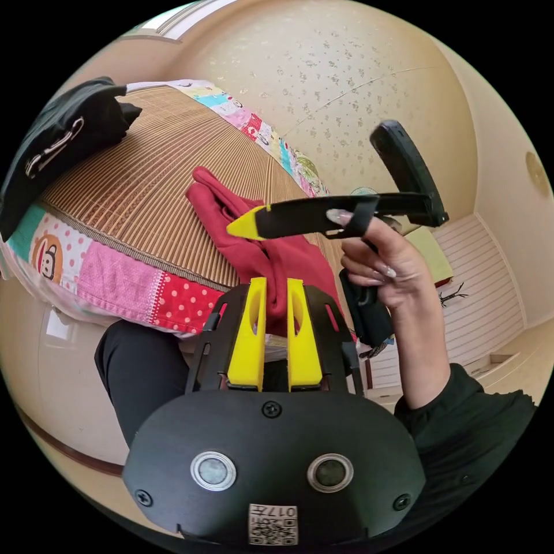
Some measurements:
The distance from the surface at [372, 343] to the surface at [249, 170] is 35 inches.
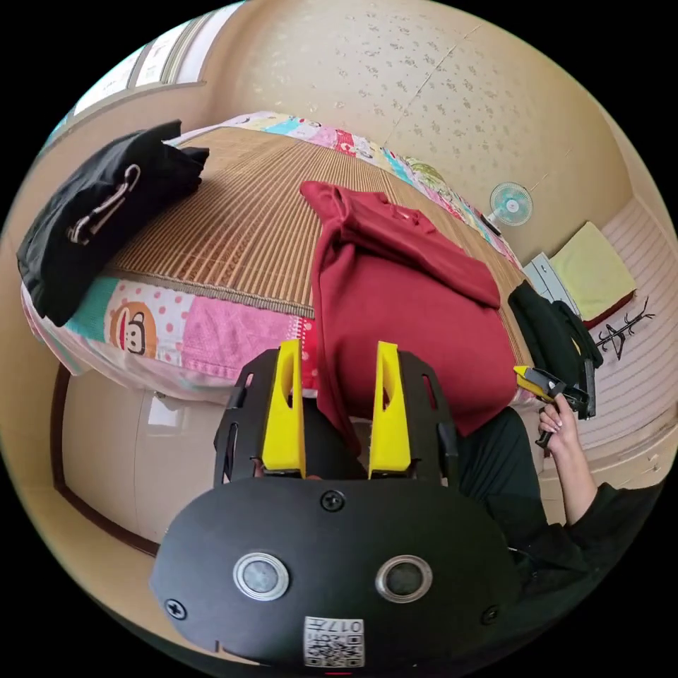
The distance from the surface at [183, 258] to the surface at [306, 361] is 8 inches.
